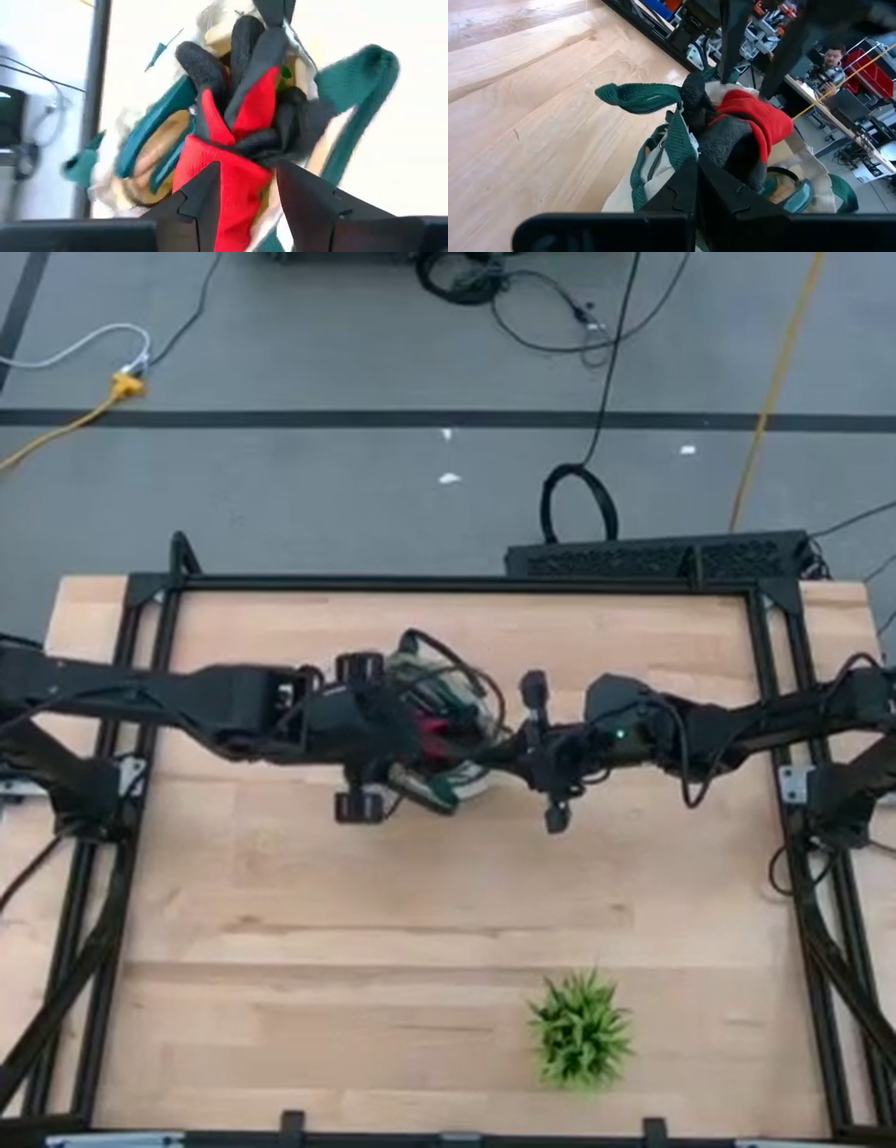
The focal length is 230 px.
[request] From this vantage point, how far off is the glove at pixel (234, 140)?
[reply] 13.4 cm
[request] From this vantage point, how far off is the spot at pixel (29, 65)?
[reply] 201.2 cm
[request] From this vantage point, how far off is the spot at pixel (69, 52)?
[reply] 183.6 cm
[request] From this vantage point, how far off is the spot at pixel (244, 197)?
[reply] 12.8 cm
